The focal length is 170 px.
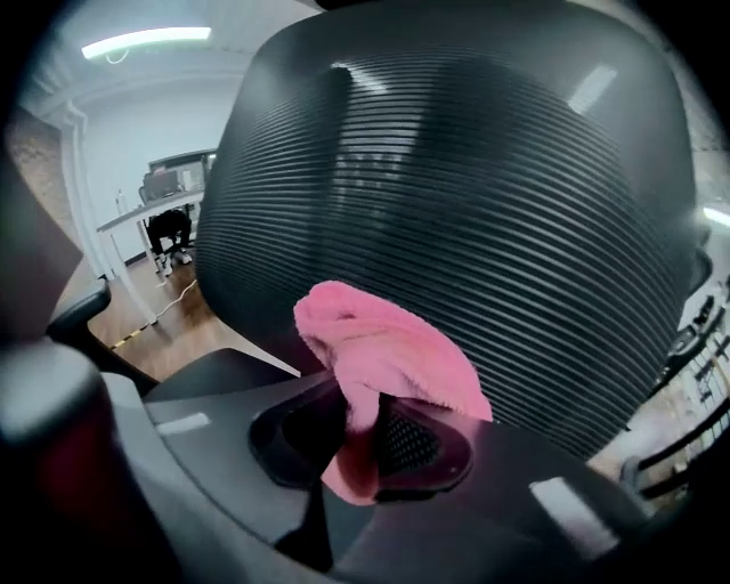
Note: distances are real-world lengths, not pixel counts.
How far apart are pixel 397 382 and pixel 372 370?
15 mm

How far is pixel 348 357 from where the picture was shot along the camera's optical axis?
8.5cm

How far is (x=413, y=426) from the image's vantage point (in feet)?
0.213

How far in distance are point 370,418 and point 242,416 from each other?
6.9 cm

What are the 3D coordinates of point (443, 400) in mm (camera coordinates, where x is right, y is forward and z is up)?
(39, 75, -58)

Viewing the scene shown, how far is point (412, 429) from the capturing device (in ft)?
0.213

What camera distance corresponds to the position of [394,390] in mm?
81

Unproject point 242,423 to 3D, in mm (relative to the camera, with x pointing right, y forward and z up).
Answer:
(-40, 40, -44)

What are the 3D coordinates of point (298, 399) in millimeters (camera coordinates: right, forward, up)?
(-28, 61, -47)

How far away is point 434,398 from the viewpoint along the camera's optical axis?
0.248 feet

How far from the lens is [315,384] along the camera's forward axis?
0.075 m

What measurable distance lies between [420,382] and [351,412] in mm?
43

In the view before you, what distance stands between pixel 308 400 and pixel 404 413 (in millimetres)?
46

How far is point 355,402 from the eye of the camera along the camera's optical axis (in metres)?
0.084

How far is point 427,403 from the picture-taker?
0.079 m

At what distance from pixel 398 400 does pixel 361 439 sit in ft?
0.129

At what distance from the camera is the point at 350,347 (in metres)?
0.090
